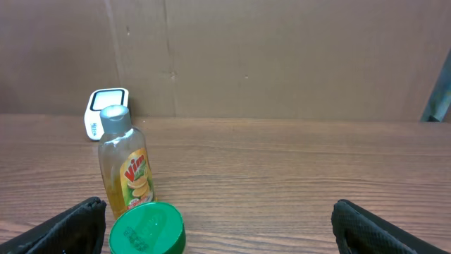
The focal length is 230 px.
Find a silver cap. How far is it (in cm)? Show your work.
Location: (115, 113)
Edges: (113, 105), (117, 133)
Apparent span = sqrt((117 - 113)**2 + (133 - 105)**2) = 28 px
True span ~ 3.2 cm
Depth = focal length * true span / apparent span = 230 * 3.2 / 28 = 26.3 cm
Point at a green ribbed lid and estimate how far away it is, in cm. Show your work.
Location: (148, 230)
Edges: (113, 227), (183, 227)
Apparent span = 183 - 113 = 70 px
True span ~ 6.5 cm
Depth = focal length * true span / apparent span = 230 * 6.5 / 70 = 21.4 cm
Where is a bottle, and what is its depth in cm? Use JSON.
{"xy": [122, 152], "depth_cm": 26.2}
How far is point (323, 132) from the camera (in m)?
0.55
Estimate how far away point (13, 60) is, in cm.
62.0
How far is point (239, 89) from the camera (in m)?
0.60
